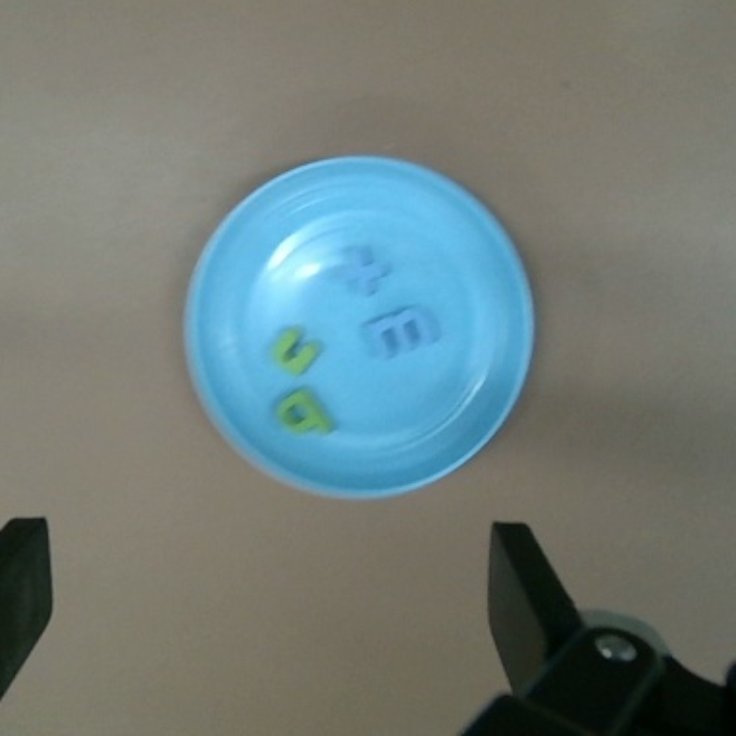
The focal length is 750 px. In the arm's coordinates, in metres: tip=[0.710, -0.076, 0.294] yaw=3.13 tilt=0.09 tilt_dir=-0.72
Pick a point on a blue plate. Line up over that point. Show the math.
Blue plate: at (359, 307)
Going straight down, the gripper lands at: (333, 369)
Gap right in the picture ~ 0.017 m
Gap up in the picture ~ 0.038 m
Picture right, in the arm's axes = (cos(yaw), sin(yaw)) = (cos(3.13), sin(3.13)) = (-1.000, 0.012)
Picture up, in the arm's axes = (-sin(yaw), cos(yaw)) = (-0.012, -1.000)
Move = gap right * picture right + gap up * picture up = 0.017 * (-1.000, 0.012) + 0.038 * (-0.012, -1.000) = (-0.017, -0.038) m
Target = tip + move = (0.710, -0.076) + (-0.017, -0.038) = (0.693, -0.114) m
Distance to move = sqrt((-0.017)**2 + (-0.038)**2) = 0.042 m
Lined up before the move (within 0.02 m)? 0.042 >= 0.02, so no
